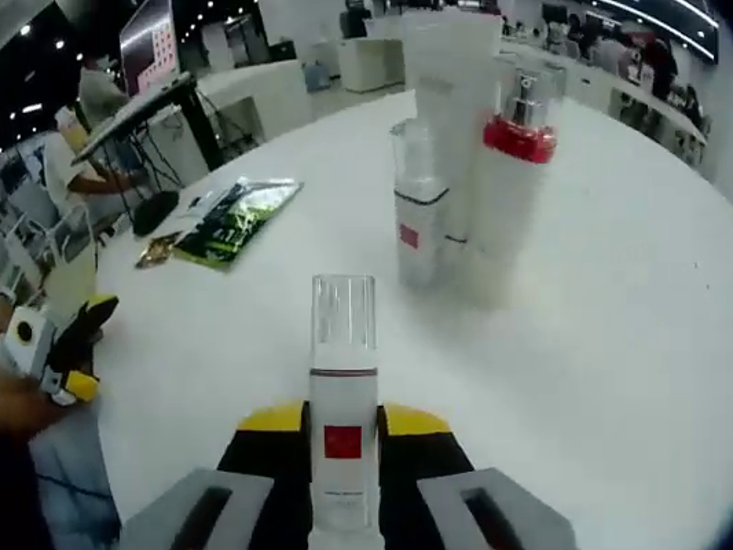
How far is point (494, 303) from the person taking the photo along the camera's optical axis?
21.2cm

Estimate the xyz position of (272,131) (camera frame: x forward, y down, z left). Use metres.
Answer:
(1.733, -0.983, 0.620)

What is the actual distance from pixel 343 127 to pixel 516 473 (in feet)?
1.803

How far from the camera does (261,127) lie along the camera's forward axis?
166.3 cm

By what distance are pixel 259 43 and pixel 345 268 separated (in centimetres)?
491.6

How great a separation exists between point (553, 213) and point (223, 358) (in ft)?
1.172

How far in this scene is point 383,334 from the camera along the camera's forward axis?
0.208 m

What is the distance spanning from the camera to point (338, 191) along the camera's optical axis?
0.339 meters

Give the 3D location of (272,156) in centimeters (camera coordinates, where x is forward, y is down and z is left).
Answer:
(44.4, -20.2, 15.5)

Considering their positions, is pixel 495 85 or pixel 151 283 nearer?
pixel 495 85

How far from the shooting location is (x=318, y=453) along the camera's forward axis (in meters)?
0.104

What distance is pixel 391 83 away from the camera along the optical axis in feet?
9.660

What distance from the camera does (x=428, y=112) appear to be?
0.155 m

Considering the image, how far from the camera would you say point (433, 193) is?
0.169m

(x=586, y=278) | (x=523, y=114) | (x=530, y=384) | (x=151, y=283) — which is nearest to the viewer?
(x=523, y=114)

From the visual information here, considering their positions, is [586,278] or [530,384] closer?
[530,384]

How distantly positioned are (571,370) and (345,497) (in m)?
0.171
